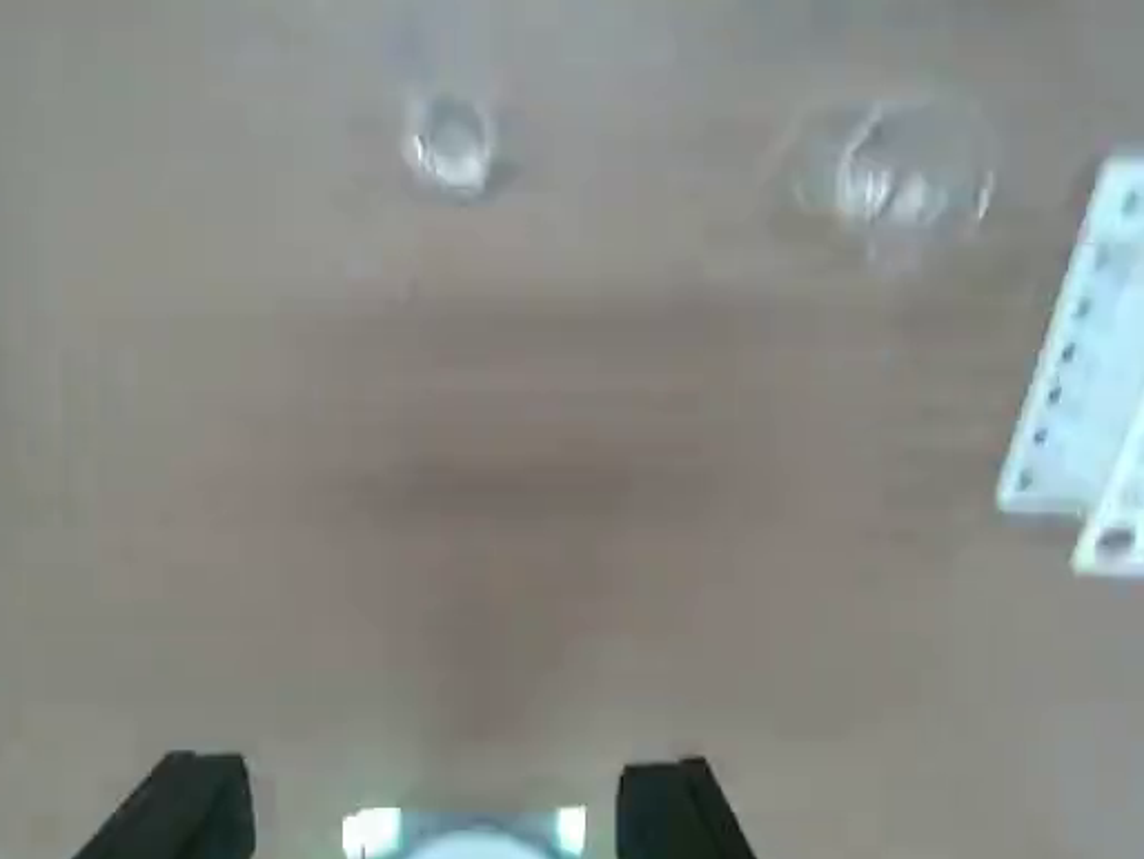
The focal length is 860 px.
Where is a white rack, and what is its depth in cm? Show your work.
Location: (1109, 423)
Endpoints: (1099, 172), (1099, 573)
Apparent span = 573 − 172 = 401 px
Actual span ≈ 23.4 cm
Distance = focal length × actual span ÷ apparent span = 860 × 23.4 ÷ 401 = 50.2 cm
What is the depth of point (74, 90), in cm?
48.5
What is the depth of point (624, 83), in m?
0.483
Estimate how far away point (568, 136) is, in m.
0.495
